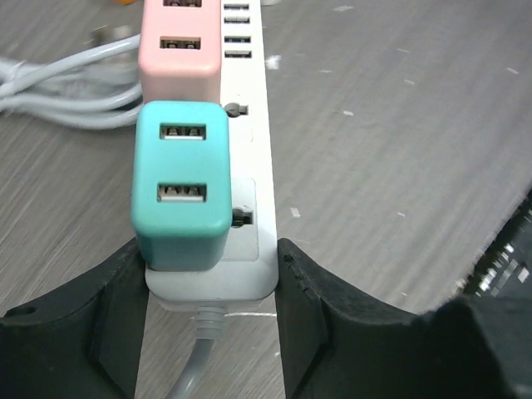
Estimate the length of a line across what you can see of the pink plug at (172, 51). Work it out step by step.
Real size ~ 2.5 cm
Edges: (139, 51), (221, 51)
Size in the image = 221 - 139 = 82 px
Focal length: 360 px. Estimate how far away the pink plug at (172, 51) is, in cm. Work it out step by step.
Distance = focal length * real size / size in the image = 360 * 2.5 / 82 = 11.0 cm
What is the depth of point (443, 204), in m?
0.241
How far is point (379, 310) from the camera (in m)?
0.074
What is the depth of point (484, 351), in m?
0.036
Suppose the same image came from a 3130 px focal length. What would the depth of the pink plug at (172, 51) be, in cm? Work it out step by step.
Distance = focal length * real size / size in the image = 3130 * 2.5 / 82 = 95.4 cm
